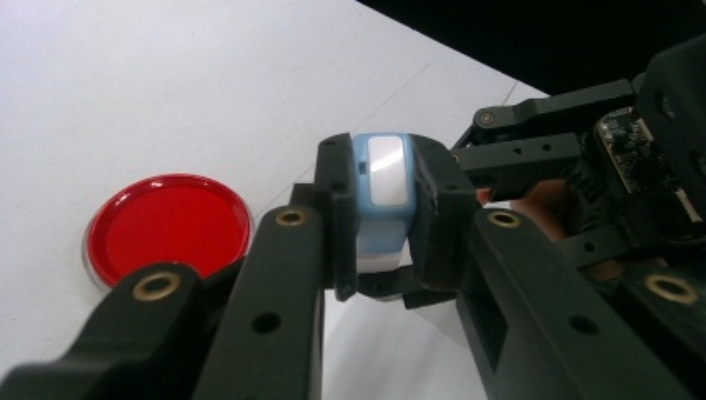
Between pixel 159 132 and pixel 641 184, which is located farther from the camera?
pixel 159 132

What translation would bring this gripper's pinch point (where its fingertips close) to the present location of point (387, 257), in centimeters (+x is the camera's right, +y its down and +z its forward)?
(0.6, 2.3, 0.8)

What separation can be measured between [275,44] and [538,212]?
0.293 m

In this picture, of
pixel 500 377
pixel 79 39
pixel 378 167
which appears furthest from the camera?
pixel 79 39

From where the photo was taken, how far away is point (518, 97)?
394 mm

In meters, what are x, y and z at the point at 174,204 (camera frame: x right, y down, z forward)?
(-0.097, 0.002, 0.195)

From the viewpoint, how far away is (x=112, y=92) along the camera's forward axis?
0.255m

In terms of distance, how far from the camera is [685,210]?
0.110 m

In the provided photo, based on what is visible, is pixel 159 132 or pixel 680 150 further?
pixel 159 132

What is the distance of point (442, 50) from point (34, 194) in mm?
408

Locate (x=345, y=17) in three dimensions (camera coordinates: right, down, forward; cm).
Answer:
(-0.9, -21.7, 42.7)

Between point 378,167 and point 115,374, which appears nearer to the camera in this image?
point 115,374

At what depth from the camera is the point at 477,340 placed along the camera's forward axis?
0.250ft

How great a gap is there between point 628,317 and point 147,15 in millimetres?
402

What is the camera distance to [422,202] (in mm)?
91

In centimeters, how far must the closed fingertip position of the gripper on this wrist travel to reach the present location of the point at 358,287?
4.1

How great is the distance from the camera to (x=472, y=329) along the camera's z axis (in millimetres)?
79

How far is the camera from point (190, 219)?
19.3 centimetres

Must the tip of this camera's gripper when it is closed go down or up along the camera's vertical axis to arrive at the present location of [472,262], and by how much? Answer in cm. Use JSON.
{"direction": "down", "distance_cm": 1.9}

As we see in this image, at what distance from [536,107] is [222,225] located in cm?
15.9

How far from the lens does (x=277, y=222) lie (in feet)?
0.253

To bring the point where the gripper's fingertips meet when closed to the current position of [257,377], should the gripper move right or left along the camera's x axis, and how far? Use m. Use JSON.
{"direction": "left", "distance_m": 0.017}

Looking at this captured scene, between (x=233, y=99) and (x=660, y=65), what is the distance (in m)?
0.261

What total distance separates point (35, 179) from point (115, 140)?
0.155 feet

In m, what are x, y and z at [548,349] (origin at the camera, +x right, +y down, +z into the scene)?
(0.027, 0.020, 0.049)

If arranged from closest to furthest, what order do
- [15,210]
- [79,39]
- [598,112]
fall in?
1. [598,112]
2. [15,210]
3. [79,39]

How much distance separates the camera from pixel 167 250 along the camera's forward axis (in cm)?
17.8
